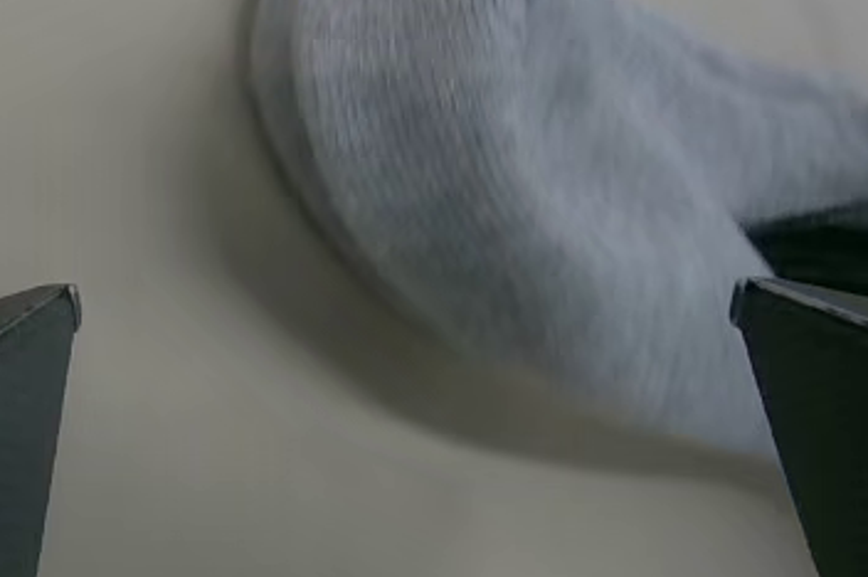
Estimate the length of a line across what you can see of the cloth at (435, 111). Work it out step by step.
Physical span: about 7.7 cm
Opposite edges: (254, 29), (763, 261)
Apparent span = sqrt((763 - 254)^2 + (261 - 29)^2) = 559 px
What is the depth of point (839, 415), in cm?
8.2
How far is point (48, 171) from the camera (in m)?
0.107
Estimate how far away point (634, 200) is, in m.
0.119
